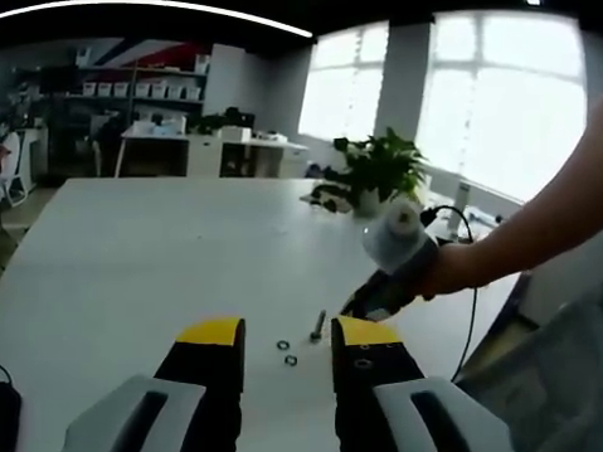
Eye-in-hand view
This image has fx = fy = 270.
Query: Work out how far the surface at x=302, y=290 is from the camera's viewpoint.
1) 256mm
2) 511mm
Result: 2
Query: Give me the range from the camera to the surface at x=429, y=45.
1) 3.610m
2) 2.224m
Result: 2
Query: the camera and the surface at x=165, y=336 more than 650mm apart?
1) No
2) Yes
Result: 1
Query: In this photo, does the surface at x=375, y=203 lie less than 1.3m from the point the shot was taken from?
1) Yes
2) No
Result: 1
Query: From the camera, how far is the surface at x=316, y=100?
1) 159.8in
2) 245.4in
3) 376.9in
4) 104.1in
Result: 1
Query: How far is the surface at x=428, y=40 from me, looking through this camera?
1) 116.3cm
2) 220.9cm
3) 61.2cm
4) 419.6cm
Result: 2
